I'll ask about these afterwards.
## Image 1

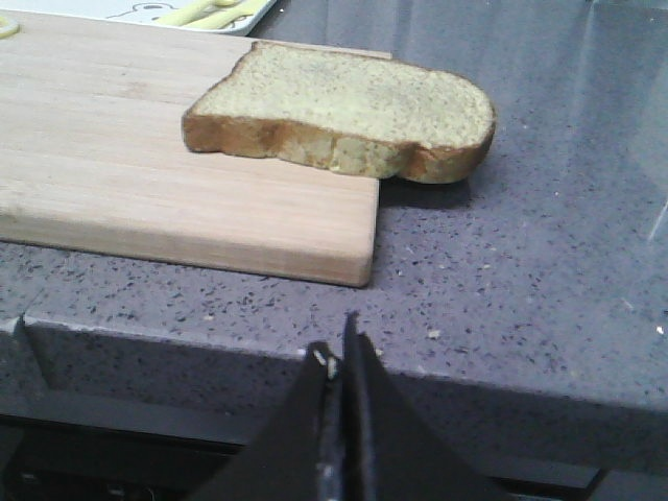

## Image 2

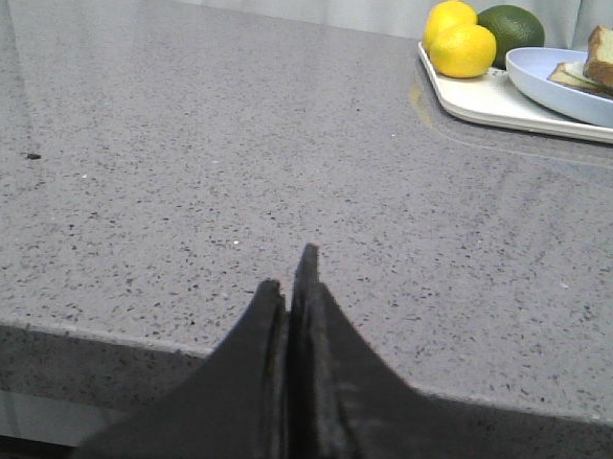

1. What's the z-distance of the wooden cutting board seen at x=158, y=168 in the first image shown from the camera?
The wooden cutting board seen at x=158, y=168 in the first image shown lies at roughly 0.230 m from the camera.
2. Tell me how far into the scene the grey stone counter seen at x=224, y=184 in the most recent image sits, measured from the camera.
The distance between the lens and the grey stone counter seen at x=224, y=184 in the most recent image is 0.291 m.
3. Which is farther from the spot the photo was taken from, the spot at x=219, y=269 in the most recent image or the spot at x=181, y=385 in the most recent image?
Of the pair the spot at x=219, y=269 in the most recent image and the spot at x=181, y=385 in the most recent image, the one farther out is the spot at x=219, y=269 in the most recent image.
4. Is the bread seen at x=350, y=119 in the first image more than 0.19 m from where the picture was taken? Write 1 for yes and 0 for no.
1
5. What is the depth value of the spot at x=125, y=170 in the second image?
The camera sees the spot at x=125, y=170 in the second image at a depth of 0.288 m.
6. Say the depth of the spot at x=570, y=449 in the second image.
Along the camera's viewing axis, the spot at x=570, y=449 in the second image is 0.189 m out.
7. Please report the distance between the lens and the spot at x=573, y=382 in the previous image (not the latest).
Judging by eye, the spot at x=573, y=382 in the previous image (not the latest) is 0.171 m from the camera.
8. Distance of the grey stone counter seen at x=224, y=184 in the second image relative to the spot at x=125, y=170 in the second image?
The grey stone counter seen at x=224, y=184 in the second image lies at a distance from the spot at x=125, y=170 in the second image of about 0.056 m.
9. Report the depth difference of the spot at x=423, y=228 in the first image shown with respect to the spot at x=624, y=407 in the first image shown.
Along the optical axis, the spot at x=423, y=228 in the first image shown is offset behind the spot at x=624, y=407 in the first image shown by 0.068 m.
